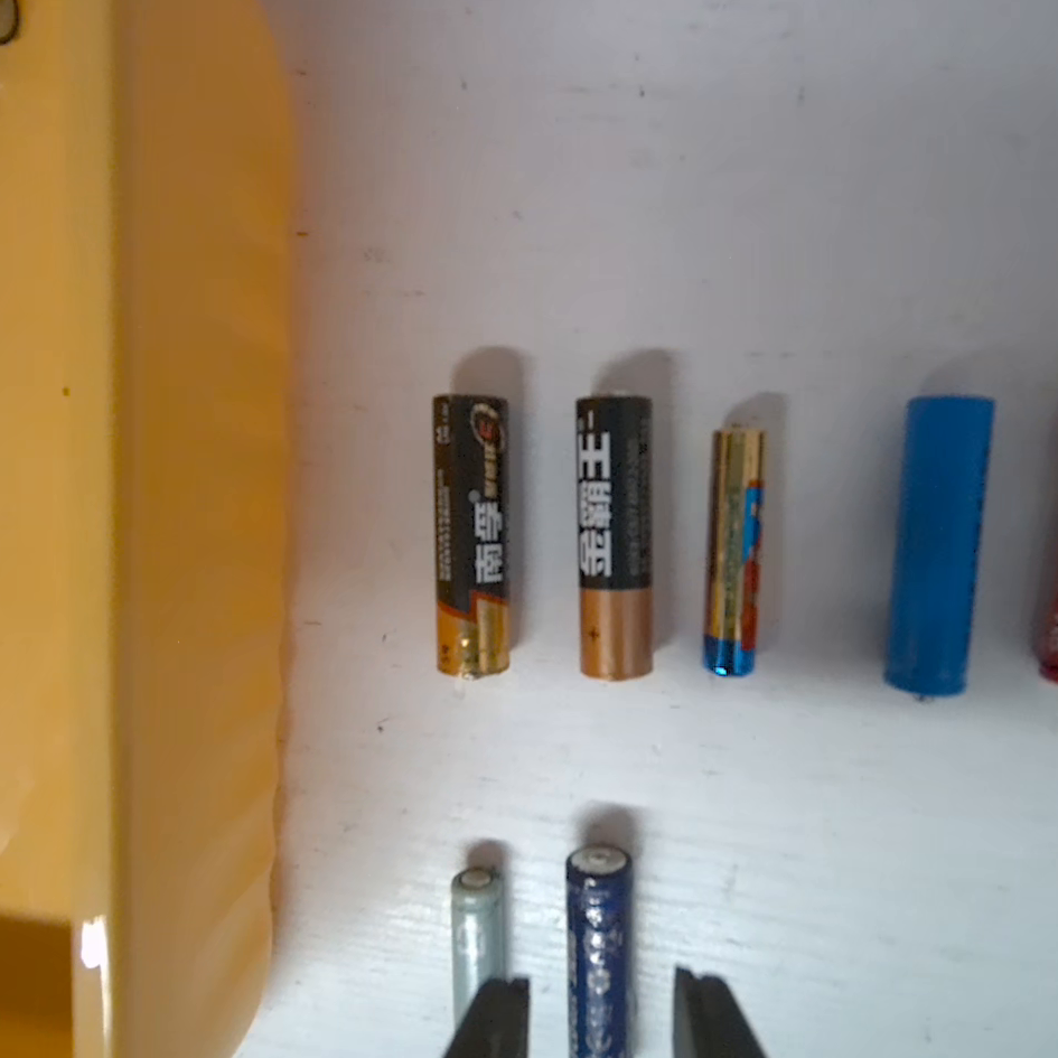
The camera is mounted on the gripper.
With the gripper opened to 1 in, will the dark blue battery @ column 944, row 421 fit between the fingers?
Yep
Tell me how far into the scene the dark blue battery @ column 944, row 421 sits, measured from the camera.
12.5 cm, roughly.
